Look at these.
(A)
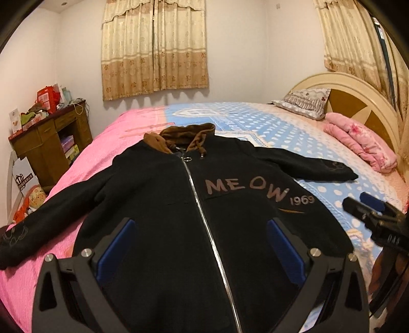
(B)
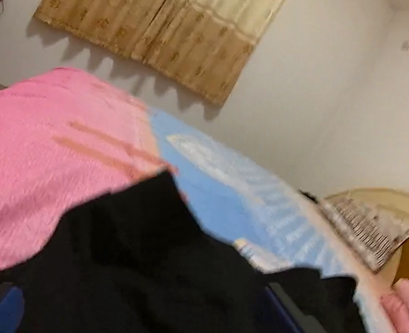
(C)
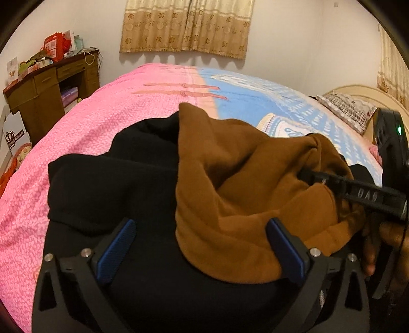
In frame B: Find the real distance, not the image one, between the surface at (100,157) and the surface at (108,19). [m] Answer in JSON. {"estimate_m": 1.49}
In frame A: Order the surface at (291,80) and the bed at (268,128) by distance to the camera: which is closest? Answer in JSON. {"estimate": "bed at (268,128)"}
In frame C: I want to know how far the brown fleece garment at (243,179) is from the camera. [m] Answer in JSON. {"estimate_m": 0.11}
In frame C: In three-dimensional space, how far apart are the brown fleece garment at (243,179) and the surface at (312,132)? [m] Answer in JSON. {"estimate_m": 0.40}
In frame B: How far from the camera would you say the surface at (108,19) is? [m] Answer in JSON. {"estimate_m": 1.52}
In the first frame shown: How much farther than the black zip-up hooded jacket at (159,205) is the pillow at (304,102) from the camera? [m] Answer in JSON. {"estimate_m": 0.82}
